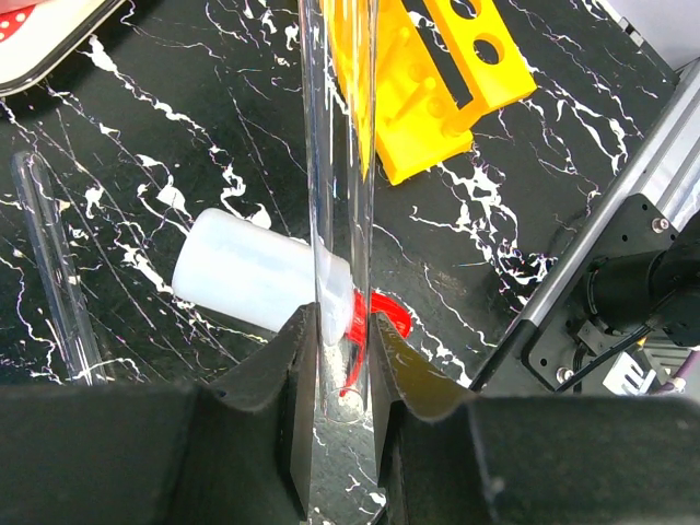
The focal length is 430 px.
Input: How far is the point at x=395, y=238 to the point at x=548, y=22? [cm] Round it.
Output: 27 centimetres
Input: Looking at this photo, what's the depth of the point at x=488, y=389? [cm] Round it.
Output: 33 centimetres
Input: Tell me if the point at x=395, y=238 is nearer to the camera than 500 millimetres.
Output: Yes
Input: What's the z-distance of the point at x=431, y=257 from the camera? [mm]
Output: 335 millimetres
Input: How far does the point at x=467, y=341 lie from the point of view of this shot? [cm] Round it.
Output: 33 centimetres
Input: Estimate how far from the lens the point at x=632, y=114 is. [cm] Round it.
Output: 41 centimetres
